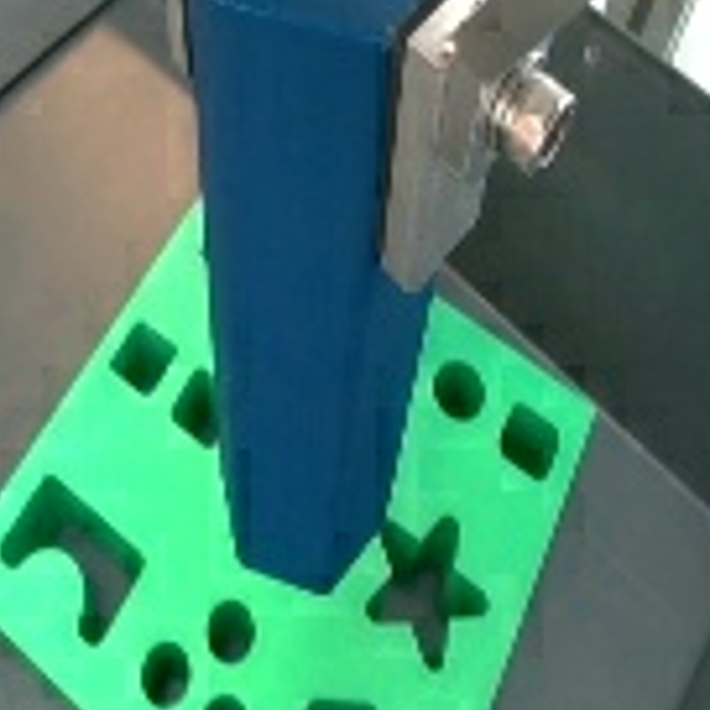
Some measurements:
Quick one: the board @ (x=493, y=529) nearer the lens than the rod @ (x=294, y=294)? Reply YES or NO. NO.
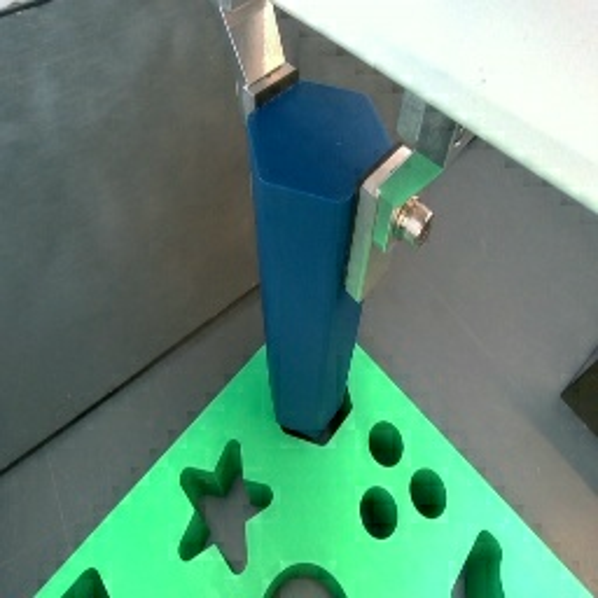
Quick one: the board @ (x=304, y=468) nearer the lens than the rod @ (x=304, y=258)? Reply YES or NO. NO.
